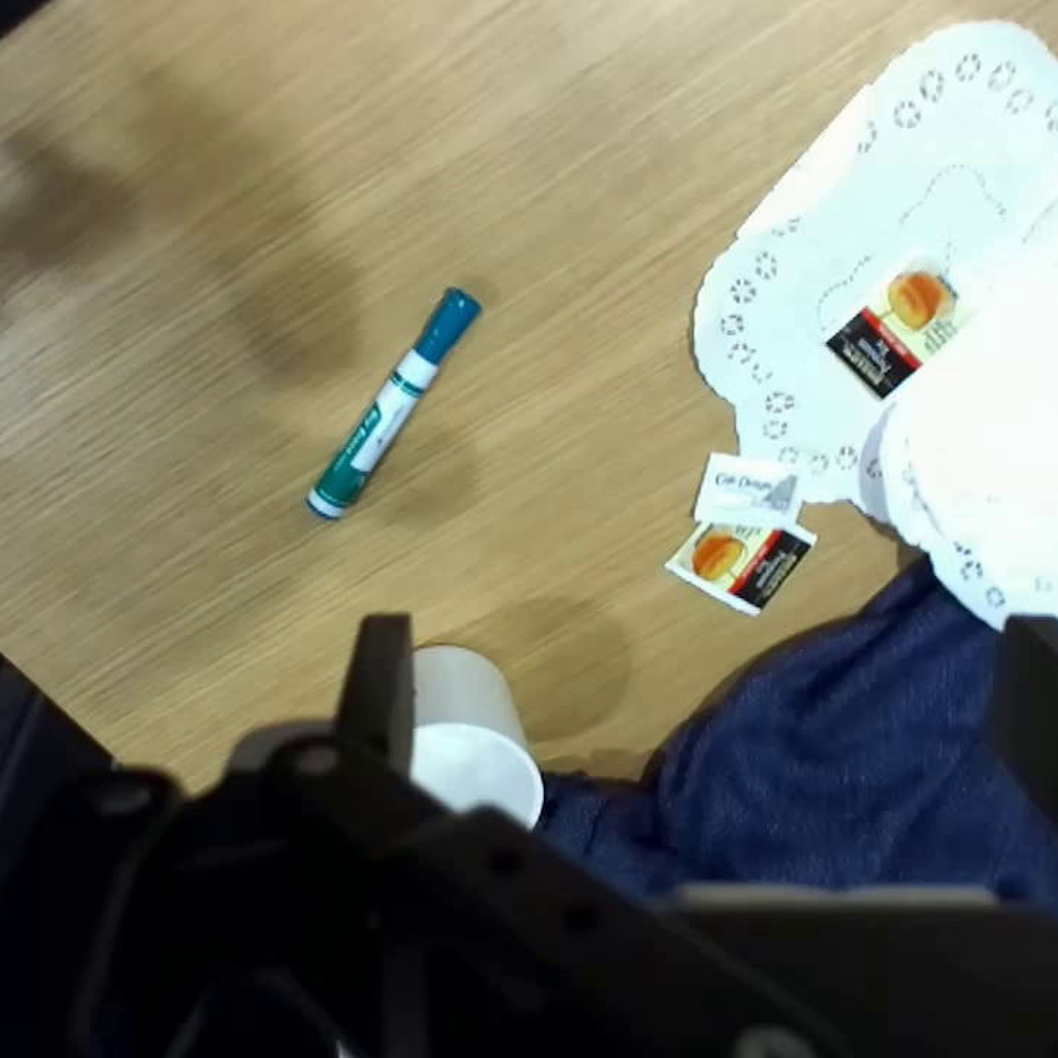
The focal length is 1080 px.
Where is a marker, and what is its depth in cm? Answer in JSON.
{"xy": [362, 450], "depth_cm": 51.5}
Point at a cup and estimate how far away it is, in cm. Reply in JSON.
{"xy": [472, 766], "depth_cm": 53.2}
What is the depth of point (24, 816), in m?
1.01
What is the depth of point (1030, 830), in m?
0.60
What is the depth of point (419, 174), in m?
0.48
